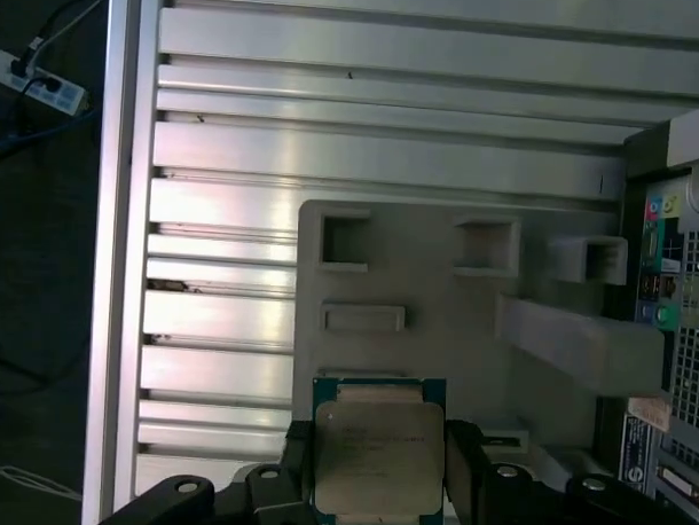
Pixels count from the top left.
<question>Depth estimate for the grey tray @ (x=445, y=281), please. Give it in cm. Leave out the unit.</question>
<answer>31.6</answer>
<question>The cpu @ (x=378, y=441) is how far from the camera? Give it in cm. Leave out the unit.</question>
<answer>15.0</answer>
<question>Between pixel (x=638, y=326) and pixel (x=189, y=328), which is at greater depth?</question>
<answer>pixel (x=189, y=328)</answer>
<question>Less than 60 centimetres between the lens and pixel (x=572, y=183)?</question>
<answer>Yes.</answer>
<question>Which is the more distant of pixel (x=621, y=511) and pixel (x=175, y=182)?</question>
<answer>pixel (x=175, y=182)</answer>
